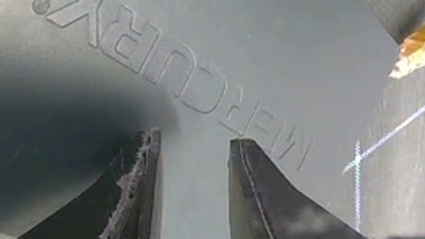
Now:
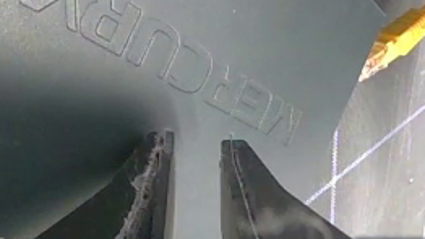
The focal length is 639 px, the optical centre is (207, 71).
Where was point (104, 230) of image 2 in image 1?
on the gripper
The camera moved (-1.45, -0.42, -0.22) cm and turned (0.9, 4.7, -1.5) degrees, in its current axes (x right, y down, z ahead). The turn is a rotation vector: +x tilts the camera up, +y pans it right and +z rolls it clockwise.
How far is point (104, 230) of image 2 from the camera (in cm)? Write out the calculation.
Match in image 1: it moves with the camera, so can't triangulate
Depth by eye ≈ 8.9 cm
